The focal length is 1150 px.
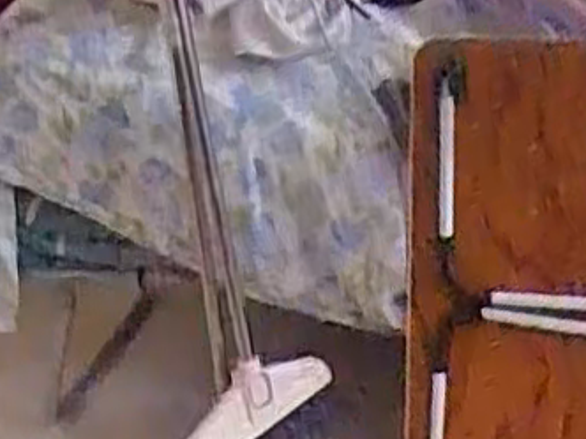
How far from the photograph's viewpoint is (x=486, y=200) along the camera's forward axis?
151.2 centimetres

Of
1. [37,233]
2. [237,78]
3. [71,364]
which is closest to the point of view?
[237,78]

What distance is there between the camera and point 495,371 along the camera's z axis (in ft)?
5.043

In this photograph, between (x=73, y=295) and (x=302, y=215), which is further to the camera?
(x=73, y=295)

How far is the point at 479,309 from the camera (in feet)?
4.931

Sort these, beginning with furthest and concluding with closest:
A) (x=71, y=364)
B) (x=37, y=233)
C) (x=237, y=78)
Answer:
(x=71, y=364) > (x=37, y=233) > (x=237, y=78)

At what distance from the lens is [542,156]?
1.495 meters

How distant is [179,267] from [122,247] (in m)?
0.081

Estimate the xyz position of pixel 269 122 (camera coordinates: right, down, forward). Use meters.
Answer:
(-0.030, -0.121, 1.434)

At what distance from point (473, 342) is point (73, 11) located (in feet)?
2.247

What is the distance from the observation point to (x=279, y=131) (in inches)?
57.18

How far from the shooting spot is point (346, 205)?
4.904ft

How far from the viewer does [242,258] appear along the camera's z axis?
4.983 ft

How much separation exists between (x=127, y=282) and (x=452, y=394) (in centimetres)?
46.6

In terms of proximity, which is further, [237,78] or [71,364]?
[71,364]

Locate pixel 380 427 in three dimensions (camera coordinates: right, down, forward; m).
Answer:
(0.117, 0.280, 1.563)

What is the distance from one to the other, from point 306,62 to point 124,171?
26.9 cm

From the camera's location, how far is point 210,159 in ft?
4.831

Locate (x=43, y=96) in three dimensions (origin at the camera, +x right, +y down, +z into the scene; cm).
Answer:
(-31.3, -15.5, 143.1)

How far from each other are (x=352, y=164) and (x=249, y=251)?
17.5 cm

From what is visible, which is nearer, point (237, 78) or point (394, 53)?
point (237, 78)

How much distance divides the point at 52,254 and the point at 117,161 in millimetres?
222

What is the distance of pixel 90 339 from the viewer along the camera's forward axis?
1707 mm
